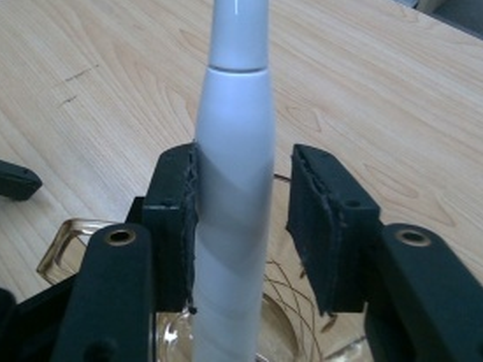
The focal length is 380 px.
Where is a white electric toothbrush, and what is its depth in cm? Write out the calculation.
Pixel: (234, 137)
Endpoints: (199, 150), (272, 151)
Apparent size = sqrt((272 - 199)^2 + (151 - 150)^2) = 73 px
Real size ≈ 1.8 cm
Distance = focal length * real size / apparent size = 380 * 1.8 / 73 = 9.4 cm
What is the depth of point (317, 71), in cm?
30.6
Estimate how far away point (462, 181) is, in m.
0.24
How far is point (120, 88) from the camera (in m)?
0.29
